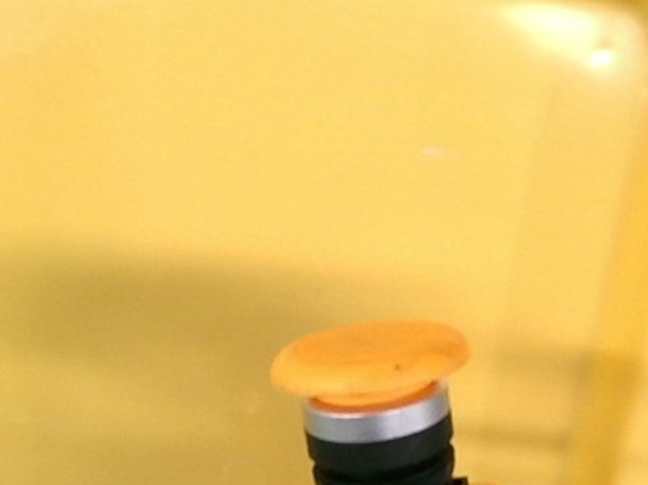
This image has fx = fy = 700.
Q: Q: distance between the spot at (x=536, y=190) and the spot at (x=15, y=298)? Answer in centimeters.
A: The actual distance between the spot at (x=536, y=190) and the spot at (x=15, y=298) is close to 17.2 centimeters.
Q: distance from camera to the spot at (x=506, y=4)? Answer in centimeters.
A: The range from the camera to the spot at (x=506, y=4) is 20.5 centimeters.
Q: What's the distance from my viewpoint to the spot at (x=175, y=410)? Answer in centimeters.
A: The estimated depth of the spot at (x=175, y=410) from the camera is 24.1 centimeters.
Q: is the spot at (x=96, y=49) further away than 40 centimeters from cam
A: No.
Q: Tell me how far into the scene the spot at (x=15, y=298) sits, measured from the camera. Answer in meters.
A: The distance from the camera to the spot at (x=15, y=298) is 0.243 meters.
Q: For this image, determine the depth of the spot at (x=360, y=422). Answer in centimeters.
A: The spot at (x=360, y=422) is at a depth of 12.4 centimeters.
